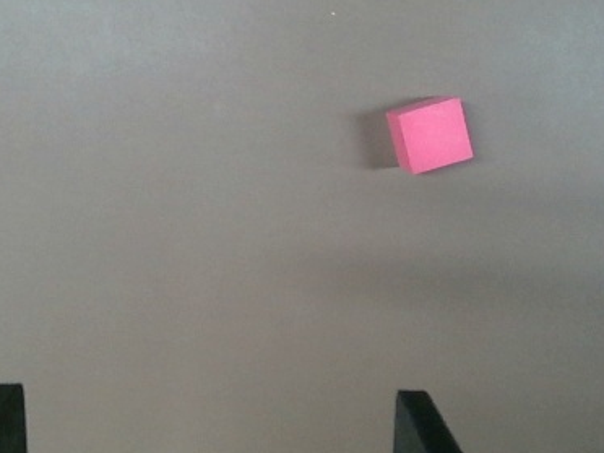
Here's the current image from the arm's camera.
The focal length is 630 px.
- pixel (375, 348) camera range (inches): 27.8
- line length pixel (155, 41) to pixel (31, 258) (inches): 10.6
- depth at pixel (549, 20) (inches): 25.1
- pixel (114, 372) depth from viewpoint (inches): 27.4
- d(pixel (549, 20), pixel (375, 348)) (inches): 15.1
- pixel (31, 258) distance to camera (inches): 26.1
